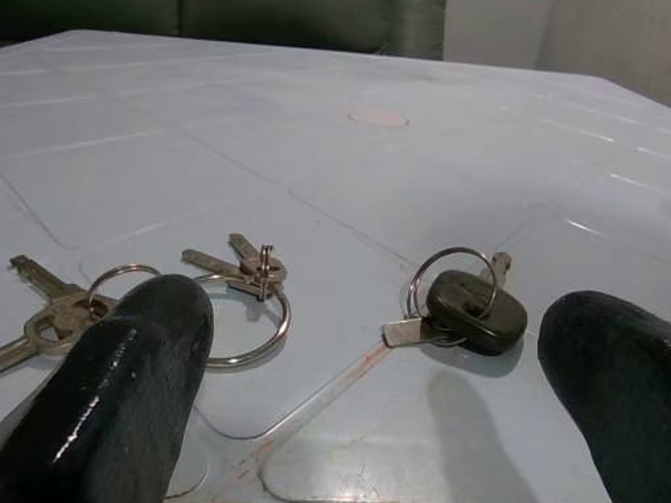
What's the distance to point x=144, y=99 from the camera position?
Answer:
Approx. 17 in
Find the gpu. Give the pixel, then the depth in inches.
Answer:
The camera can't see the gpu from here.
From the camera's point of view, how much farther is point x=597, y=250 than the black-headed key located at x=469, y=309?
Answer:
Approx. 3 in
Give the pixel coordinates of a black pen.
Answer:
I can't tell, because I don't see any black pen.
